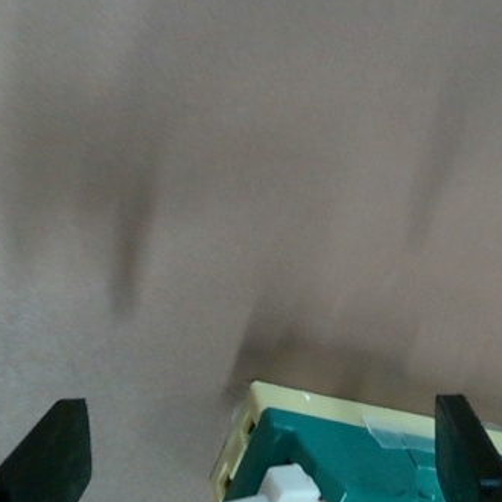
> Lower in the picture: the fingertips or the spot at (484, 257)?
In the picture, the fingertips appear lower than the spot at (484, 257).
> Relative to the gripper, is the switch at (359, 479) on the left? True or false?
false
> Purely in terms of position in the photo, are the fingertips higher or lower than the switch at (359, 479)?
In the photo, the fingertips appear higher than the switch at (359, 479).
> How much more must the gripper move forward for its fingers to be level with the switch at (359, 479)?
About 0.007 m along the axis.
